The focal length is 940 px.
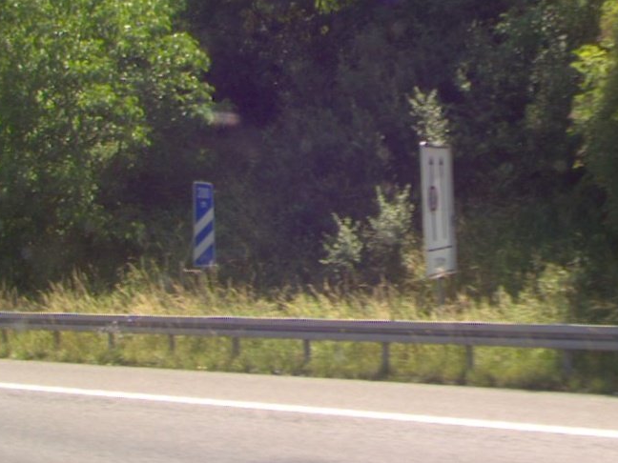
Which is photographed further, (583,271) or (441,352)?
(583,271)

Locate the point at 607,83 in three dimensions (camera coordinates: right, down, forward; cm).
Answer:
(504, -239, 1589)

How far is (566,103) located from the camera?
62.1ft

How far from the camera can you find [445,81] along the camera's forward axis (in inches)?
829

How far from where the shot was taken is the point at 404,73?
66.5 ft

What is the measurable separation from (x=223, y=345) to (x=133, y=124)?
874 centimetres

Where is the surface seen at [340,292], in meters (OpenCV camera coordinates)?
(0.60, 1.13, 17.65)

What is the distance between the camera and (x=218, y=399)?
436 inches

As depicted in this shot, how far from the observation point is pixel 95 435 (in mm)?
8606

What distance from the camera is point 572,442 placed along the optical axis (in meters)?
8.25

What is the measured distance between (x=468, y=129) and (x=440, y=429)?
38.0 feet

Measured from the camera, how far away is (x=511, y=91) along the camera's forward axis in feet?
66.8

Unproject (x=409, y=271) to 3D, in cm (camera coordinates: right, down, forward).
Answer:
(190, 75, 1767)

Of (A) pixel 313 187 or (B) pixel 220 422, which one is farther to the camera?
(A) pixel 313 187

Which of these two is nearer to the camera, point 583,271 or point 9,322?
point 583,271

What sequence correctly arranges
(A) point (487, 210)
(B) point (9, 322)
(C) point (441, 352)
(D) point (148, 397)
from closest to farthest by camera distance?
(D) point (148, 397) → (C) point (441, 352) → (B) point (9, 322) → (A) point (487, 210)

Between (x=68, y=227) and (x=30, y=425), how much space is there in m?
15.9

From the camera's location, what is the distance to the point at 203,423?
9.41m

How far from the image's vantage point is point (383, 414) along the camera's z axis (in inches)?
387

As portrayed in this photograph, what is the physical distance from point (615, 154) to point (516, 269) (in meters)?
2.61

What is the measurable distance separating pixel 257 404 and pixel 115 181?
43.7 ft

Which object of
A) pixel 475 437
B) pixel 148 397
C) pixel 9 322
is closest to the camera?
pixel 475 437

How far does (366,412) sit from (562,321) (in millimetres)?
4593
